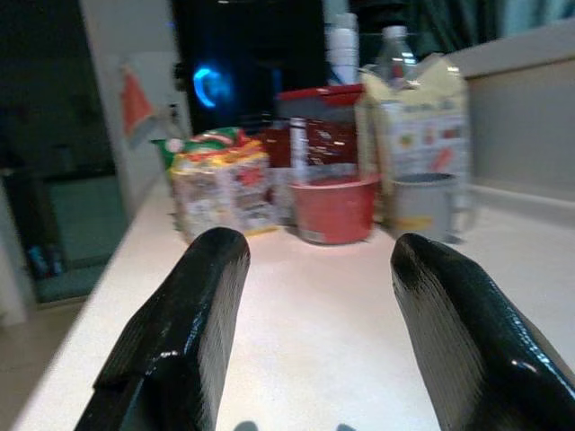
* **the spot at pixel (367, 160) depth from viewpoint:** 21.8 inches
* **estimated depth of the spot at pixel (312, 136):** 22.4 inches
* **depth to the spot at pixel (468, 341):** 2.5 inches
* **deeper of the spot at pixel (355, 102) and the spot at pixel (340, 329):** the spot at pixel (355, 102)
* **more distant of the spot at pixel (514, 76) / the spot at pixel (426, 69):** the spot at pixel (426, 69)
